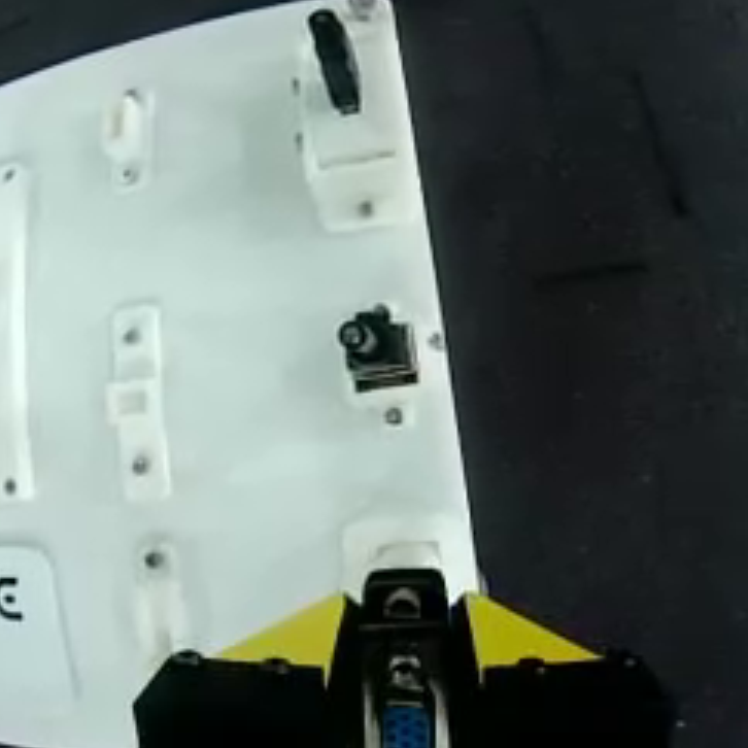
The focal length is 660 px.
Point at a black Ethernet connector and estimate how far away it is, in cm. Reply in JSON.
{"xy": [381, 344], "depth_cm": 16.6}
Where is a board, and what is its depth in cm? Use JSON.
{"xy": [258, 264], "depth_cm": 19.2}
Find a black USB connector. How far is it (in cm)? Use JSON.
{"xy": [323, 57], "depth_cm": 15.3}
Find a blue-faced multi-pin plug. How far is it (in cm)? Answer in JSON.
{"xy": [403, 740], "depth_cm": 9.7}
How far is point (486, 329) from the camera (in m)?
0.197
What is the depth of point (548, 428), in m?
0.193
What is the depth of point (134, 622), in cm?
17.8
